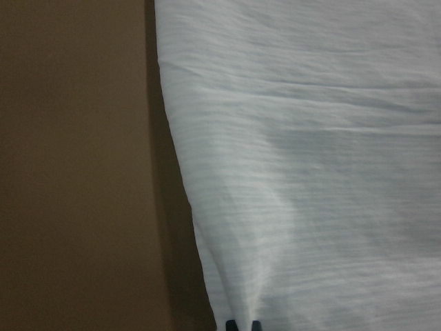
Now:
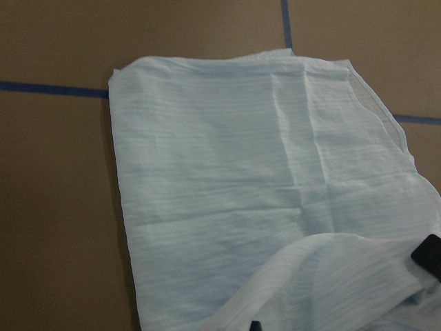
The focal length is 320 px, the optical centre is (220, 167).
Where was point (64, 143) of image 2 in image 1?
out of view
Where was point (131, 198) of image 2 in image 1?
[168, 13]
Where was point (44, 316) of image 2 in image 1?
[31, 194]
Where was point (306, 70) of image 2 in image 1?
out of view
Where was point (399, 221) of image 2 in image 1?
out of view
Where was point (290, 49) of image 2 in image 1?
out of view
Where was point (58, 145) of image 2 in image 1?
out of view
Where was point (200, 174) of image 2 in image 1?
out of view
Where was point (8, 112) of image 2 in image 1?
out of view
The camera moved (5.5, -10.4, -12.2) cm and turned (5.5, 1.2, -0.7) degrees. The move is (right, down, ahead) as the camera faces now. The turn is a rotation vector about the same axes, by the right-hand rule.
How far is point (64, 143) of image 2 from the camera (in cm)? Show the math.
Match in image 1: out of view, so can't triangulate
Depth ≈ 32.3 cm
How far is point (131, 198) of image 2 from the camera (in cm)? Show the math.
Match in image 1: (168, 13)
Lens distortion: small
With the camera's turn undone = (168, 13) rotated by (-5.5, -1.2, 0.7) degrees = (165, 48)
Disparity in y = 48 − 198 = -150 px
Pixels from centre = 48 − 167 = -119 px
Depth = (focal length × move down − pixels from centre × move ahead) / disparity = (320 × (-10.4) − (-119) × (-12.2)) / (-150) = (-3328 − 1451.8) / (-150) = -4779.8 / (-150) = 31.9 cm
